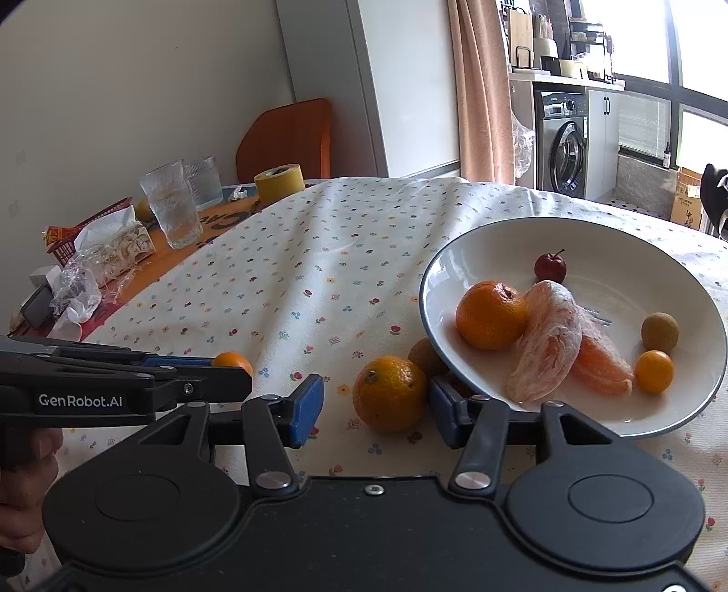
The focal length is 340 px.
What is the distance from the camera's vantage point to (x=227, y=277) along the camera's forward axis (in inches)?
13.42

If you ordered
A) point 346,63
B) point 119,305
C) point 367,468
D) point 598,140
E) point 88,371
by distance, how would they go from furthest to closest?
1. point 598,140
2. point 346,63
3. point 119,305
4. point 367,468
5. point 88,371

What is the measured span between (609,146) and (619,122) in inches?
12.15

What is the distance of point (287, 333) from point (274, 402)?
0.15m

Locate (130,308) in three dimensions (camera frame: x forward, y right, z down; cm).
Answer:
(32.0, -28.2, 1.0)

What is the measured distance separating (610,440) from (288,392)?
0.18 meters

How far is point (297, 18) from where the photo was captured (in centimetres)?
91.1

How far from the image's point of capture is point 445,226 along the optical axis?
337 mm

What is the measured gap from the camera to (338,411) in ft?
0.62

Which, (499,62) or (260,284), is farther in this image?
(499,62)

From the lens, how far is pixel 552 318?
0.505ft

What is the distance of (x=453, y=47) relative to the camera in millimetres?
905

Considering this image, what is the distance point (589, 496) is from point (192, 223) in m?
0.55

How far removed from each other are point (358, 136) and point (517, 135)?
26.92 inches

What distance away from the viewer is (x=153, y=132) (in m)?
0.95

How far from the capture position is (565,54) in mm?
1804

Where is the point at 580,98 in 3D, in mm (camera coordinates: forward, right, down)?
(1396, 1162, -1136)

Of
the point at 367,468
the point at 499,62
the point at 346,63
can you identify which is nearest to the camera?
the point at 367,468

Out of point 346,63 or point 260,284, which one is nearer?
point 260,284

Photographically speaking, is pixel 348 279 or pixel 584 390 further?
pixel 348 279

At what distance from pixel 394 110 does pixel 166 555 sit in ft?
3.53

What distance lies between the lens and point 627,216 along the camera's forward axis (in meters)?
0.33

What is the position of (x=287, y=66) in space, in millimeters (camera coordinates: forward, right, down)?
(1133, -360, -969)
